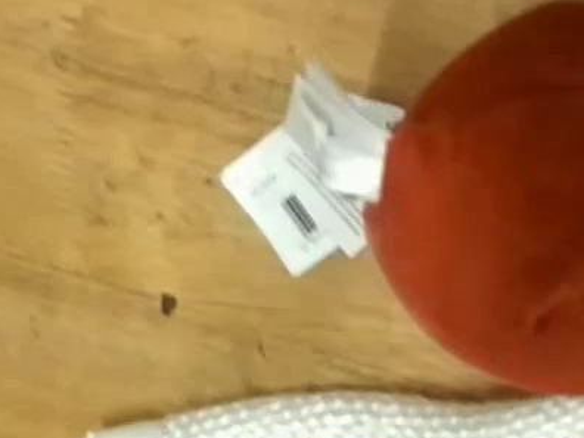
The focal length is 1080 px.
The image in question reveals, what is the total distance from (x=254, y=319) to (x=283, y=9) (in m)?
0.08

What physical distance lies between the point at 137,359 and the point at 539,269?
0.16 m

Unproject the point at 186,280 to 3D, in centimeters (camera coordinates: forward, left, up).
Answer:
(30.4, 2.8, -1.7)

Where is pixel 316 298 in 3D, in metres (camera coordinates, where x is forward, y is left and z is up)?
(0.290, -0.007, -0.021)

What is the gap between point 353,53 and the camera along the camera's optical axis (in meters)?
0.27

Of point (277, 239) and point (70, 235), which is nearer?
point (277, 239)

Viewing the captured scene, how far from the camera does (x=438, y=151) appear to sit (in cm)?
19.8

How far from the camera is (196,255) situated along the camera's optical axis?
11.81 inches

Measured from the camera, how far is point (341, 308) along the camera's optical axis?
0.29 metres

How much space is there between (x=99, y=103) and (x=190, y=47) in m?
0.03

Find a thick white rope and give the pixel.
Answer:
[437, 423]

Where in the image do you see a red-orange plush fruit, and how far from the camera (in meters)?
[562, 208], 0.187 meters

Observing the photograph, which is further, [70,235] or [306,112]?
[70,235]

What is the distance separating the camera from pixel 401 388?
11.32 inches

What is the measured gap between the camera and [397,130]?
0.21 meters

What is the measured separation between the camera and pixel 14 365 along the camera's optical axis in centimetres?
33.5

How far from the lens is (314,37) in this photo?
26.9 centimetres

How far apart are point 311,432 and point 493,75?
0.13m
